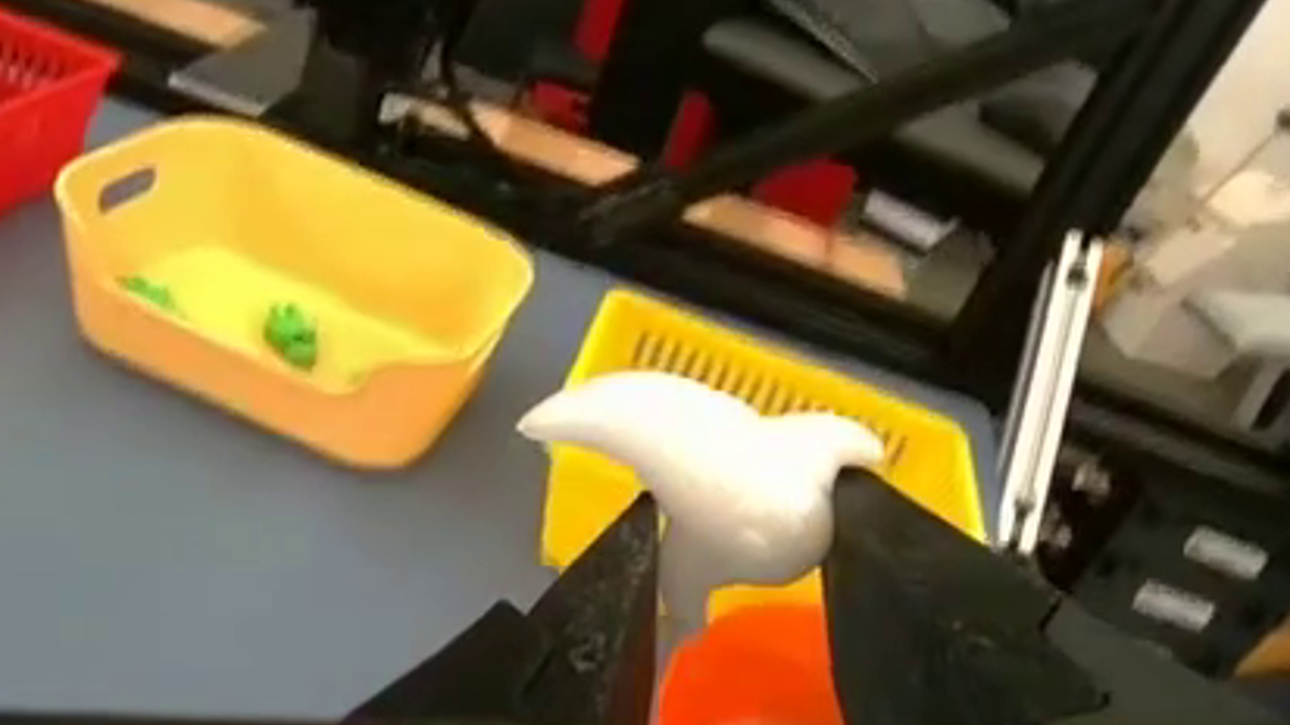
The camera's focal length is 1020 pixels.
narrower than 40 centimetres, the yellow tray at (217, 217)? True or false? True
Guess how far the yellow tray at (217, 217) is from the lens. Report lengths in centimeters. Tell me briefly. Close to 41.1 centimetres.
